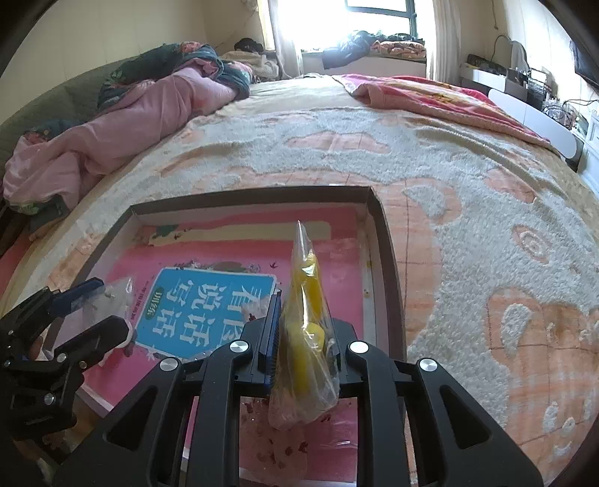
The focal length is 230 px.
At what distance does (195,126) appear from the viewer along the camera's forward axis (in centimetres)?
58.8

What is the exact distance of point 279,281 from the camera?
18.0 centimetres

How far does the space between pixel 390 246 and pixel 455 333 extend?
8.4 cm

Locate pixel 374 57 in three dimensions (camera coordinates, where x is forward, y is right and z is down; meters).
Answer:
(1.729, 0.836, -2.025)

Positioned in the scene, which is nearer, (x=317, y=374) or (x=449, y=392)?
(x=449, y=392)

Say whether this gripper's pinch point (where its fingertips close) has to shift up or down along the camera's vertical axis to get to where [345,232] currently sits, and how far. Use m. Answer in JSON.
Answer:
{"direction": "up", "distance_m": 0.050}

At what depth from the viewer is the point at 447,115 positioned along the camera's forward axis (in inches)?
17.35

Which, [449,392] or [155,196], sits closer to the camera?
[449,392]

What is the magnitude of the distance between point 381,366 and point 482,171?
375 mm

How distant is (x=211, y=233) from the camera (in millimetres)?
234

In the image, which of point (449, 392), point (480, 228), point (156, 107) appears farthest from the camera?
point (156, 107)

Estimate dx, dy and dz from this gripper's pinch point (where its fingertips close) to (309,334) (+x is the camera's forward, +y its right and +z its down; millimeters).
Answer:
(-45, 4, -2)

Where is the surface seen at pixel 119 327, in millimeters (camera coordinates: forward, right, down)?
(95, -100, 46)

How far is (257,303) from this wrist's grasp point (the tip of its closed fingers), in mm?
45

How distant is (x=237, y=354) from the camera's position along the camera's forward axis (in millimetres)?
72

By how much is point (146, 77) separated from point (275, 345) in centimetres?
132.1

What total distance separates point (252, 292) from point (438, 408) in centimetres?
15.0

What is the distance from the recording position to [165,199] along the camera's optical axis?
0.240 metres

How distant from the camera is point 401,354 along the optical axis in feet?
0.310

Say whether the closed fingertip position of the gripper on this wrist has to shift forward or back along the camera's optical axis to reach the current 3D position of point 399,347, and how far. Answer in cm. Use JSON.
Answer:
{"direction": "back", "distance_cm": 3.0}

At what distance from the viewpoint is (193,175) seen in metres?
0.359

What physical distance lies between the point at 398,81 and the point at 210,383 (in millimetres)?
1355

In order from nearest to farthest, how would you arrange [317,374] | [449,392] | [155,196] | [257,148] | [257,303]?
[449,392]
[317,374]
[257,303]
[155,196]
[257,148]

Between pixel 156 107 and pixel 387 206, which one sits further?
pixel 156 107

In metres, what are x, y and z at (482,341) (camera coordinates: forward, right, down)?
(0.116, 0.136, 0.070)

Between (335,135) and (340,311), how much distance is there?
0.337 m

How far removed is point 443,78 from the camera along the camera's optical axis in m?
1.561
